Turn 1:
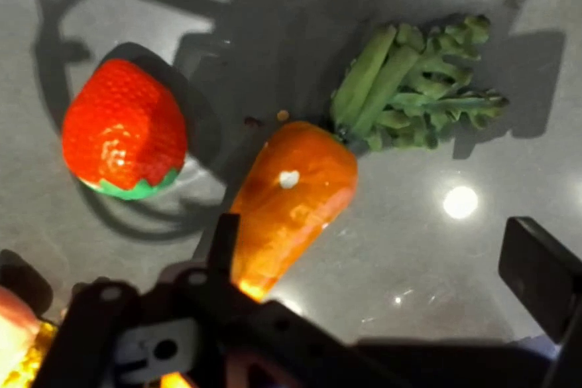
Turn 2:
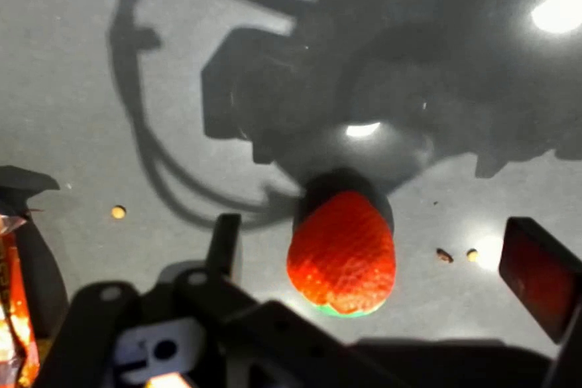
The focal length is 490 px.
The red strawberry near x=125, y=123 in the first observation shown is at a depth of 6.6in.
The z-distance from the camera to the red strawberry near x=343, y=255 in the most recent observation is 7.2in.
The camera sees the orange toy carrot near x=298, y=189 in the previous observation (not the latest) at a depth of 7.0in.
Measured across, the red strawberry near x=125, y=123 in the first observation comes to 1.8in.
